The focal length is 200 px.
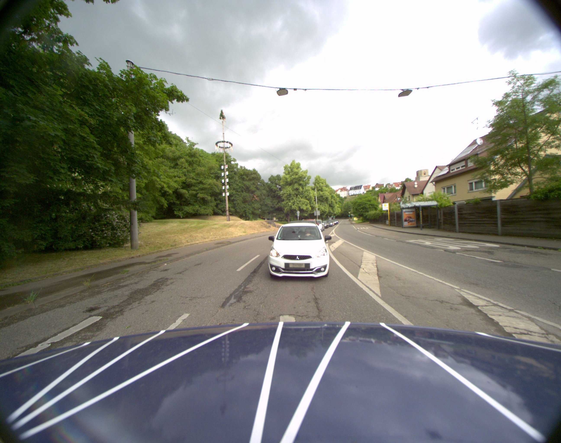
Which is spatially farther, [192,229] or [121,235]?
[192,229]

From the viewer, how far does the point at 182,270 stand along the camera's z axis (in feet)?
23.6

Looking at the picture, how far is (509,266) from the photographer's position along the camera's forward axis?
6.43m

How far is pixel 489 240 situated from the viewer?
10.6m

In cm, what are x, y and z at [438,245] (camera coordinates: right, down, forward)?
(872, 120, 1096)

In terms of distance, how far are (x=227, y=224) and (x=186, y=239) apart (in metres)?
12.6

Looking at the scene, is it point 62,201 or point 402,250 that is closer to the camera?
point 62,201

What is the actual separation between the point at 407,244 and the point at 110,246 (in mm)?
16965

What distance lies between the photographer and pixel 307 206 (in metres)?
43.3

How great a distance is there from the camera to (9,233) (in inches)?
216

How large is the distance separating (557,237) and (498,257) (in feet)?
14.3

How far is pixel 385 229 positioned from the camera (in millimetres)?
24478

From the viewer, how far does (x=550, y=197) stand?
8834 millimetres

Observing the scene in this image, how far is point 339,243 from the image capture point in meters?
13.6

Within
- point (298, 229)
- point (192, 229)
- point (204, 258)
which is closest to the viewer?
point (298, 229)

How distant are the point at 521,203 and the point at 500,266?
6727mm

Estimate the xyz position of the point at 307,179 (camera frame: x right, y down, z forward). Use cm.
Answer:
(600, -1007, 4485)

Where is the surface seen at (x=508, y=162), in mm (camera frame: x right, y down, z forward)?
(12920, -3483, 11228)

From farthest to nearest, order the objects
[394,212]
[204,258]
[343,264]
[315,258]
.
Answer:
[394,212] > [204,258] > [343,264] > [315,258]

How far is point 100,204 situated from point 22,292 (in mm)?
3826

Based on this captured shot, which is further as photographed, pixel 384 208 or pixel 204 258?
pixel 384 208

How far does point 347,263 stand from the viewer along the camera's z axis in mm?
7417

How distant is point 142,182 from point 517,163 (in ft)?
64.8
